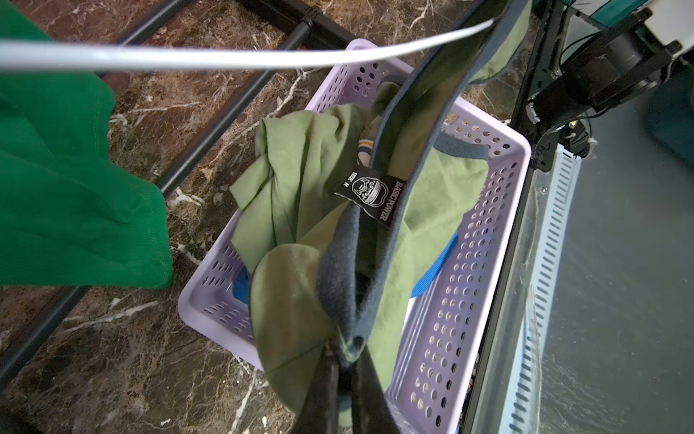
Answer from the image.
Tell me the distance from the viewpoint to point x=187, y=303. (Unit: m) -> 0.197 m.
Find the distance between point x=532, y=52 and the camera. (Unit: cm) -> 46.9 cm.
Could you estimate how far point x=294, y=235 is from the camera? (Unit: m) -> 0.218 m.
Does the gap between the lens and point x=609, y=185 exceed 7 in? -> Yes.
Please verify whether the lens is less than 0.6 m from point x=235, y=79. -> Yes.
